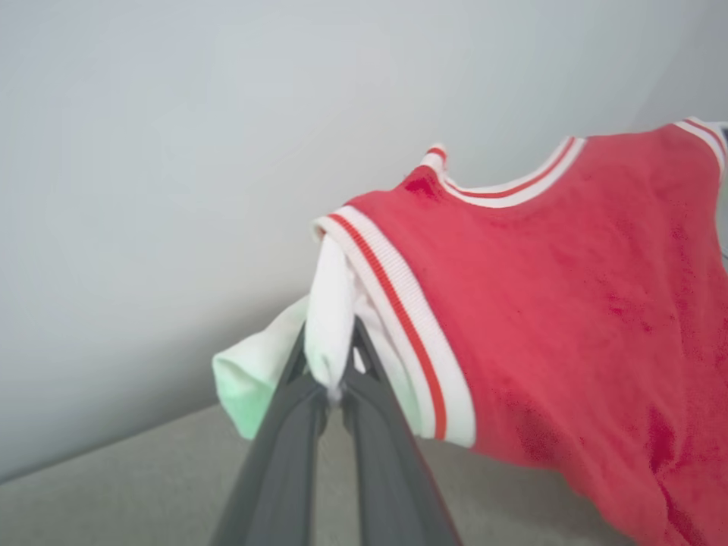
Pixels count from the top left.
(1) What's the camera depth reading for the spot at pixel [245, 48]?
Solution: I'd say 20.5cm.
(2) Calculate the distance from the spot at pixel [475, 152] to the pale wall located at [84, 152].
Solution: Straight line: 30.4cm.
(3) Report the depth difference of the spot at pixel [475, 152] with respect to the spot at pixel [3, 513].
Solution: 16.6cm.
